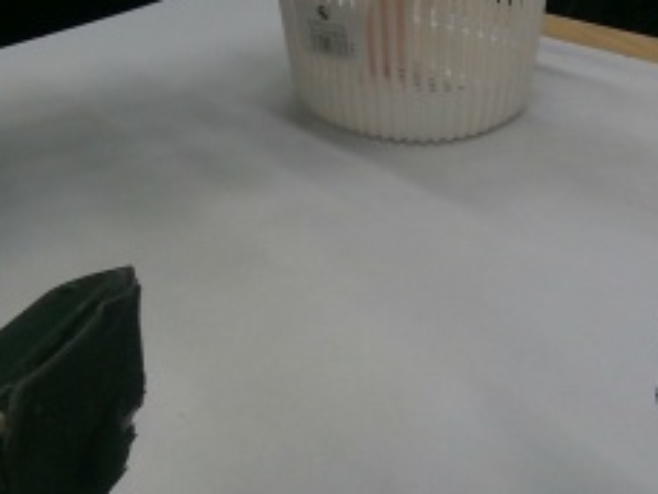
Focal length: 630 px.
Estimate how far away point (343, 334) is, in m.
0.237
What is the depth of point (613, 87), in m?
0.385
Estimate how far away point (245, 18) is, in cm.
53.2
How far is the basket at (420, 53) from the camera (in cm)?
33.6
